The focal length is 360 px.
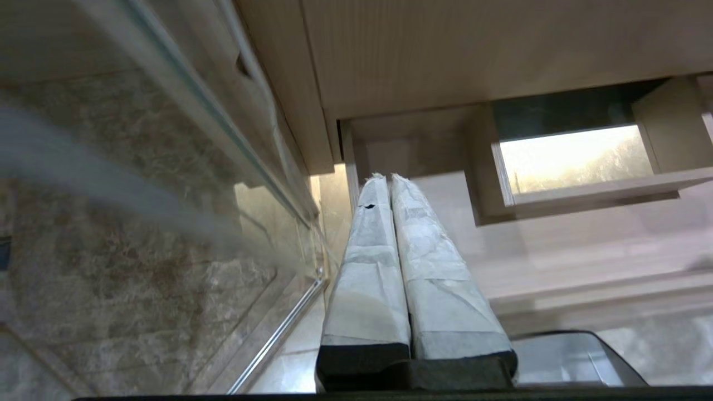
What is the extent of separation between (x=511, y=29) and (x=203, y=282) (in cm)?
88.4

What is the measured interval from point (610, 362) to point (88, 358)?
1189 mm

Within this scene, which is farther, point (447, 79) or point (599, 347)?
point (599, 347)

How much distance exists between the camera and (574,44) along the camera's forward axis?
0.471m

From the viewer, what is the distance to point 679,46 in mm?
515

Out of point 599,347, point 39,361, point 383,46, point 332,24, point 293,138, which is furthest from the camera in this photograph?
point 39,361

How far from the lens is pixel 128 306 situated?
940 mm

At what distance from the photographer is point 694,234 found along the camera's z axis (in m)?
0.740

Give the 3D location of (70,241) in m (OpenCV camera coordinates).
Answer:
(-0.772, 0.084, 0.992)

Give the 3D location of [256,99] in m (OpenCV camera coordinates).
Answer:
(-0.111, -0.127, 0.415)

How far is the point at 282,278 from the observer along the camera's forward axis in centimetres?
96.2

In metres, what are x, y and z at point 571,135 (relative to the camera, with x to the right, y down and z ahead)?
(0.504, -0.174, 0.825)

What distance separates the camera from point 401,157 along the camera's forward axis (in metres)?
0.780

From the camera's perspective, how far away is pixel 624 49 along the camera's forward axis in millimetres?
500

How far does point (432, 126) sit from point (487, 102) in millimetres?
116

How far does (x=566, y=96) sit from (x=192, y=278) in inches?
40.65

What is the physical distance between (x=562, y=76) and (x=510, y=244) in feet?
1.090

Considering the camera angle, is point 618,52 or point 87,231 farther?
point 87,231

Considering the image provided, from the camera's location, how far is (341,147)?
28.47 inches

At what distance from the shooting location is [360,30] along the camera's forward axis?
0.395 m

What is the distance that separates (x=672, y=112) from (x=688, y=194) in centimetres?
18.2

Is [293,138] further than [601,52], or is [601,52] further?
[293,138]

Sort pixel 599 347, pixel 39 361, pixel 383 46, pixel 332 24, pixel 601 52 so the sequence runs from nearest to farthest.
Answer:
pixel 332 24
pixel 383 46
pixel 601 52
pixel 599 347
pixel 39 361
